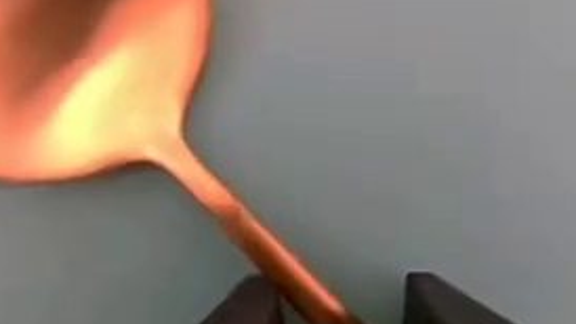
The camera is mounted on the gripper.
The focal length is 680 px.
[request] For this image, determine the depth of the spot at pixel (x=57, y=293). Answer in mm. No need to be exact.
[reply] It's 107 mm away.
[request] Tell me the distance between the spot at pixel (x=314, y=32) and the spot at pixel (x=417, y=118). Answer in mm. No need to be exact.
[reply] I'd say 21 mm.
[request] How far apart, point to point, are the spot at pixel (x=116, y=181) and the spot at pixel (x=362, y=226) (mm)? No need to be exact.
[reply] ~40 mm
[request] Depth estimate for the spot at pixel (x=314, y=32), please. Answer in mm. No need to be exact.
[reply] 110 mm, roughly.
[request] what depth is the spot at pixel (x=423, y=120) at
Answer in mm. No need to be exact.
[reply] I'd say 112 mm.
